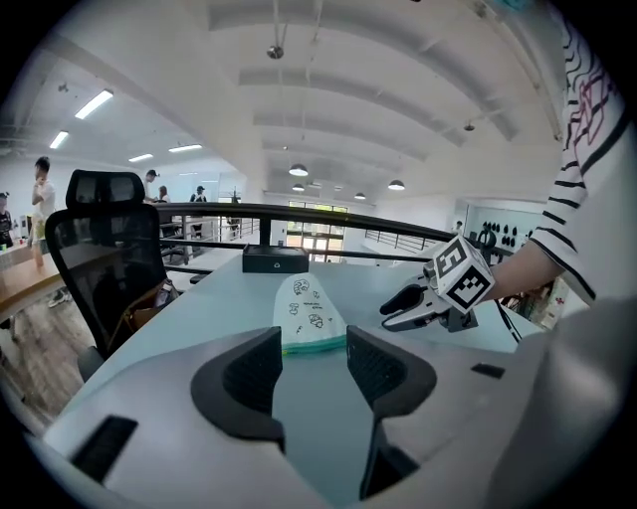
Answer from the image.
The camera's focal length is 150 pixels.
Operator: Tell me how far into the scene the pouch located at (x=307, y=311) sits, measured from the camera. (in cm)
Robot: ~27.8 cm
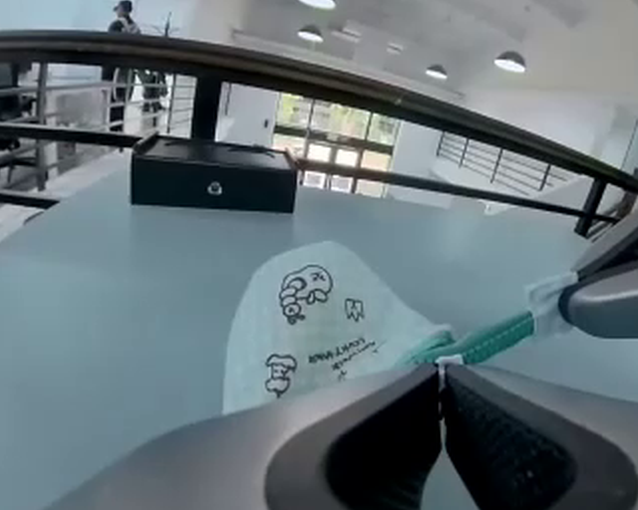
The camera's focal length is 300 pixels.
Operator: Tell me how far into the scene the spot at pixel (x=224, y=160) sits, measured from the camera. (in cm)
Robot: ~46.4 cm
